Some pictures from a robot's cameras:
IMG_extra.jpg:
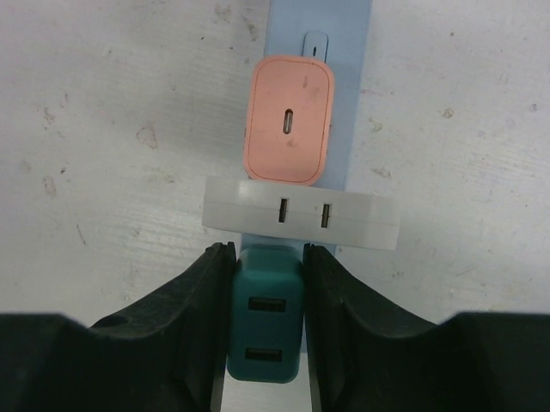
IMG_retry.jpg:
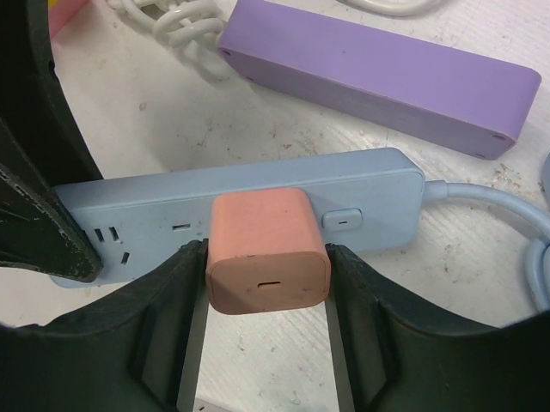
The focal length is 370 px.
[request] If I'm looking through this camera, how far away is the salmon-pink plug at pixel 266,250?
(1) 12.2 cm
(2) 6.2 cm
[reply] 1
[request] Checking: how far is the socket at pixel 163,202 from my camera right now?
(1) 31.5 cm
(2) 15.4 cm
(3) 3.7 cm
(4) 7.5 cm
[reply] 2
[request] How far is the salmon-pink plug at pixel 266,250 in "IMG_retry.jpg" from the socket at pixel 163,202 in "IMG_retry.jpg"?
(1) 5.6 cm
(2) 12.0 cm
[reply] 1
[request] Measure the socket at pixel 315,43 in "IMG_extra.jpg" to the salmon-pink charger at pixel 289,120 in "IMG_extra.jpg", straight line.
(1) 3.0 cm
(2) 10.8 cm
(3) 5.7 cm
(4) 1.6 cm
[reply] 3
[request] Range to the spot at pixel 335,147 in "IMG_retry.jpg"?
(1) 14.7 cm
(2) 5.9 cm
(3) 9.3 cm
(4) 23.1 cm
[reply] 4
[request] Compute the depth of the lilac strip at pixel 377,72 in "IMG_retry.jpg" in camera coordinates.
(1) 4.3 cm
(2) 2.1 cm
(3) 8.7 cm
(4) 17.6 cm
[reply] 4
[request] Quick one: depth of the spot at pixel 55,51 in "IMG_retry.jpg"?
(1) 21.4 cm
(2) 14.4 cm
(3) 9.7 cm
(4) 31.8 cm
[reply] 4
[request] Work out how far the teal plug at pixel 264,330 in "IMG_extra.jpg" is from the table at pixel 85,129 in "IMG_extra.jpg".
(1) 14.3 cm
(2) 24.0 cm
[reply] 1
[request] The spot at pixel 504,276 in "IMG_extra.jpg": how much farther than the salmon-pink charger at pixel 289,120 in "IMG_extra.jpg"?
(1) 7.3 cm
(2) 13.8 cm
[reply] 1
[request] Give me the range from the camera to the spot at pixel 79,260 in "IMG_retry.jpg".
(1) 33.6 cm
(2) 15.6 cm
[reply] 2
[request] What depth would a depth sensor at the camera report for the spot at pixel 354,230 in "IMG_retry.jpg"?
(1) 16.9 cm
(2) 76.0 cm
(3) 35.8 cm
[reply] 1
